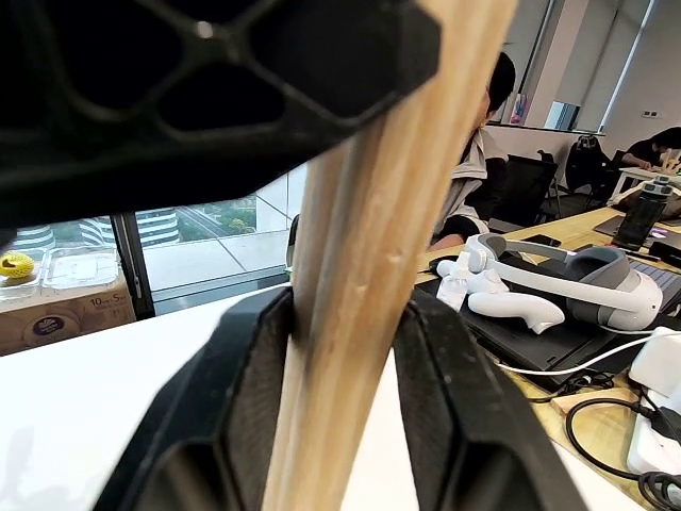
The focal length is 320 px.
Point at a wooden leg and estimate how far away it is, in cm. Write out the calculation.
Location: (358, 256)
Endpoints: (300, 224), (416, 265)
Apparent size = sqrt((416 - 300)**2 + (265 - 224)**2) = 123 px
Physical size ~ 2.9 cm
Distance from the camera = focal length * physical size / apparent size = 320 * 2.9 / 123 = 7.5 cm
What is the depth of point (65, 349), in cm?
38.7
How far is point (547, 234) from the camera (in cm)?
103.9
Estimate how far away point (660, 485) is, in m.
0.309
